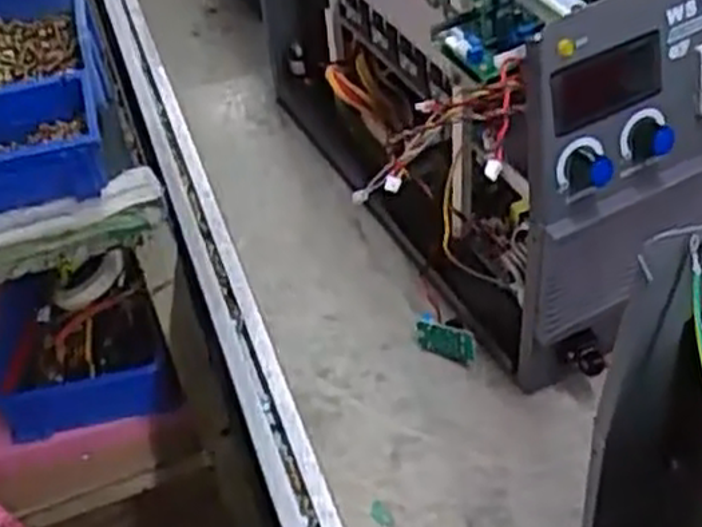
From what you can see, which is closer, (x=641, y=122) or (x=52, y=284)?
(x=641, y=122)

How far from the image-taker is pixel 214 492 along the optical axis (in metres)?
1.324

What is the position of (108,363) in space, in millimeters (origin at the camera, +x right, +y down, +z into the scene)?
(-292, 120, 1163)

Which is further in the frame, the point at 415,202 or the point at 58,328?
the point at 58,328

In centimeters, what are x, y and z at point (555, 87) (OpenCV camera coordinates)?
(11.7, -10.0, 53.9)

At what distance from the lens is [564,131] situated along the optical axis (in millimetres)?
556

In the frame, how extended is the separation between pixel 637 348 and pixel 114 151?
0.612 m

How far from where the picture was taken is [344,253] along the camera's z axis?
0.853 meters

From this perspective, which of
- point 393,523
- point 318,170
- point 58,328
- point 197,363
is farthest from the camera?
point 58,328

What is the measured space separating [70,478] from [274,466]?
512mm

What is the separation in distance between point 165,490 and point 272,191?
0.599 meters

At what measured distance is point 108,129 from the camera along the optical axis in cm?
93.6

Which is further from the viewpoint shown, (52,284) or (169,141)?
(52,284)

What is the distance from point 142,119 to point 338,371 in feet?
1.335

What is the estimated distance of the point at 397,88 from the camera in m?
0.876

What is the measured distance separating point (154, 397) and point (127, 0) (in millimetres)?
480

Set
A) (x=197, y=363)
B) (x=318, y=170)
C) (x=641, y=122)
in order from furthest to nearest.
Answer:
(x=197, y=363), (x=318, y=170), (x=641, y=122)

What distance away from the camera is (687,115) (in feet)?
1.939

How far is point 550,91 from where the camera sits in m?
0.539

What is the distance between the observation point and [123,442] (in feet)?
3.671

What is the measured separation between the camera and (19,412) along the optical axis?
3.605ft

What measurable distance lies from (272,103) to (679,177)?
0.500 m

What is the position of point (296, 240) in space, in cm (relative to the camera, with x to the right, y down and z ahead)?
(-4.9, -2.1, 86.0)
